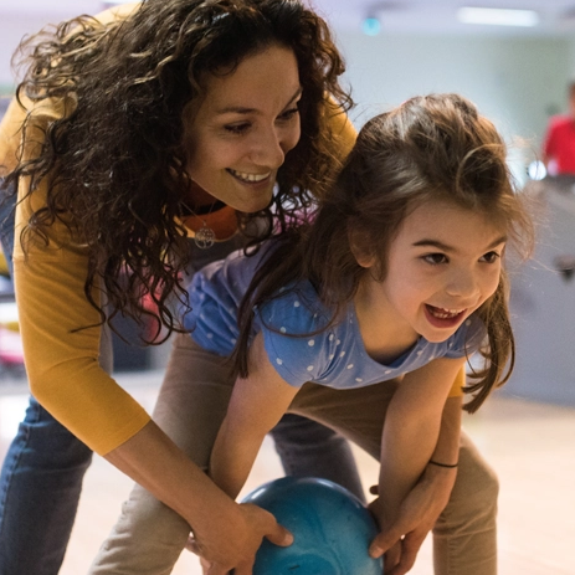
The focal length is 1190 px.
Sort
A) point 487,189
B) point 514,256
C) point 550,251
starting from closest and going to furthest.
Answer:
point 487,189
point 514,256
point 550,251

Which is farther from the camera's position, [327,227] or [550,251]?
[550,251]

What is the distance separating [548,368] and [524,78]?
9.91 m

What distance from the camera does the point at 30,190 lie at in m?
1.39

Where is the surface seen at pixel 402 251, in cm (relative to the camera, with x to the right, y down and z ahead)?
(13, -4, 134)

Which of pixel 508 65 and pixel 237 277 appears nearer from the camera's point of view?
pixel 237 277

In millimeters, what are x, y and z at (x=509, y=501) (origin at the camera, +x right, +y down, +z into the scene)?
(520, 500, 2748)

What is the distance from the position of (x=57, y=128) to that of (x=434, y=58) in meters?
12.3

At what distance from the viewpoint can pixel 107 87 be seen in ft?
4.48

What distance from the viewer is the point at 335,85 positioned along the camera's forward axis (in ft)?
5.02

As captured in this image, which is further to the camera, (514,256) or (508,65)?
(508,65)

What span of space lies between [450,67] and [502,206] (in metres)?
12.4

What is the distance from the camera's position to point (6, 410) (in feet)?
14.0

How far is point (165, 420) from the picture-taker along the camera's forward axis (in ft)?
4.91

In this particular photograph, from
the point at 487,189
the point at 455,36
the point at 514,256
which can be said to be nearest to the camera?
the point at 487,189

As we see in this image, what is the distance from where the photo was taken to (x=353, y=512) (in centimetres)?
151

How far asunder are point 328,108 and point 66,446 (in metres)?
0.55

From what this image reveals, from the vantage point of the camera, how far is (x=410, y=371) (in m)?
1.46

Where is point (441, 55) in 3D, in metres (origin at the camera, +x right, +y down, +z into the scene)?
(1.74, -2.63, 13.38)

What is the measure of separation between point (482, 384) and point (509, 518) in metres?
1.16

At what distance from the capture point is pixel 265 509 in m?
1.49

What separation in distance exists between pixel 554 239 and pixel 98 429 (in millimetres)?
3021

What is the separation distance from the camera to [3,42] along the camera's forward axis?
40.2ft
